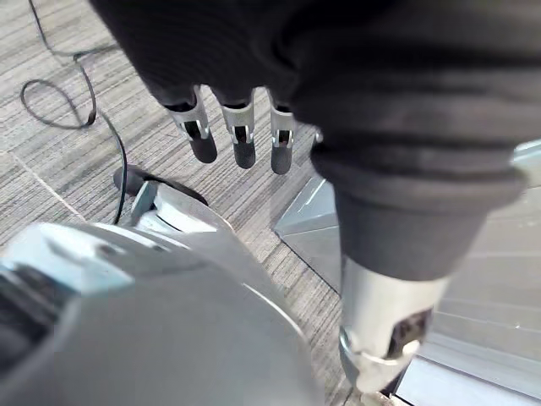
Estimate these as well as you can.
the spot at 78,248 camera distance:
13.6 centimetres
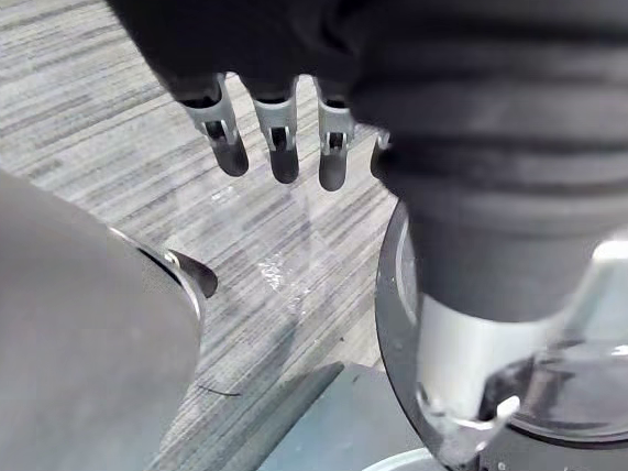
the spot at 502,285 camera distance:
6.1 centimetres
